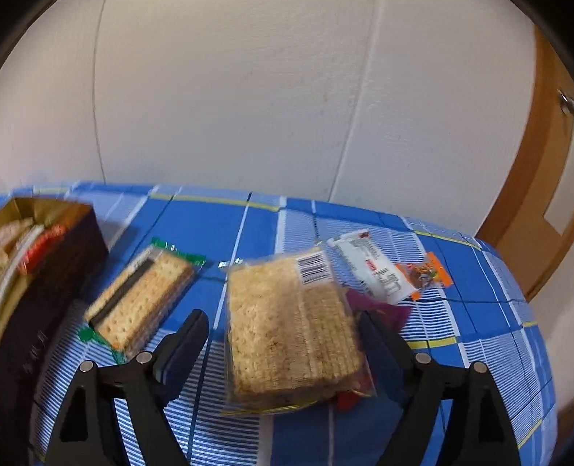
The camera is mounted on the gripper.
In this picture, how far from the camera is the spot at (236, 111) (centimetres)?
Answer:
Estimated at 25.0 centimetres.
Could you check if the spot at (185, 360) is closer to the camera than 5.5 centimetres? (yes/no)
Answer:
no
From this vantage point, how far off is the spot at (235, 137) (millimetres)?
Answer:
About 272 millimetres.
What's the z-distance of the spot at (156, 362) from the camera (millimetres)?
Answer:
Maybe 62 millimetres.
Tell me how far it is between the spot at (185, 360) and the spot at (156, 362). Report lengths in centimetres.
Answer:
Just about 1.4 centimetres.
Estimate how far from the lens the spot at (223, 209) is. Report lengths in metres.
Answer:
Close to 0.241 metres.
